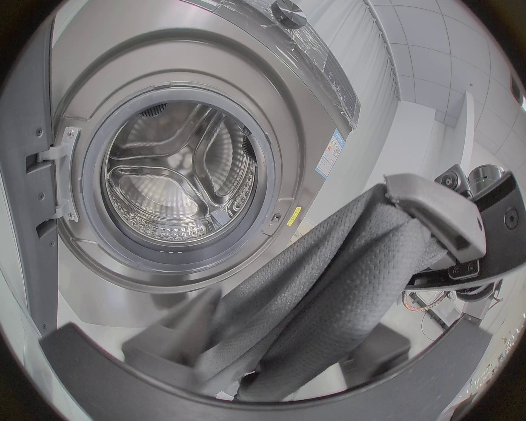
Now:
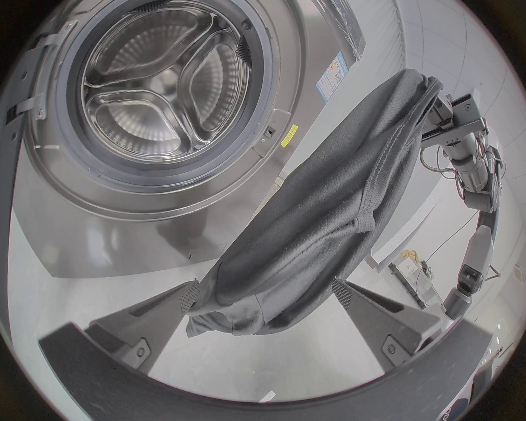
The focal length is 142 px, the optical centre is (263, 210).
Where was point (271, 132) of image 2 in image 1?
[278, 217]
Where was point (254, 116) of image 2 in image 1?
[262, 211]
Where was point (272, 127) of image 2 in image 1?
[278, 213]
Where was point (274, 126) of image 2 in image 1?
[280, 212]
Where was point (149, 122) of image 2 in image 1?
[168, 191]
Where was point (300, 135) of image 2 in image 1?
[303, 211]
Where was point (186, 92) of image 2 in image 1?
[201, 166]
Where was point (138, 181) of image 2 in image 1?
[171, 268]
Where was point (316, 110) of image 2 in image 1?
[316, 188]
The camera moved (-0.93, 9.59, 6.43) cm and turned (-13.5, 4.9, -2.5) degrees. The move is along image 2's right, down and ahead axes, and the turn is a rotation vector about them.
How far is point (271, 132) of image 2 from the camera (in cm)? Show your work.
Same point in image 1: (278, 217)
Lens distortion: too large to triangulate
Depth ≈ 26.6 cm
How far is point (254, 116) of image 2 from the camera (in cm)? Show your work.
Same point in image 1: (262, 211)
Lens distortion: too large to triangulate
Depth ≈ 22.0 cm
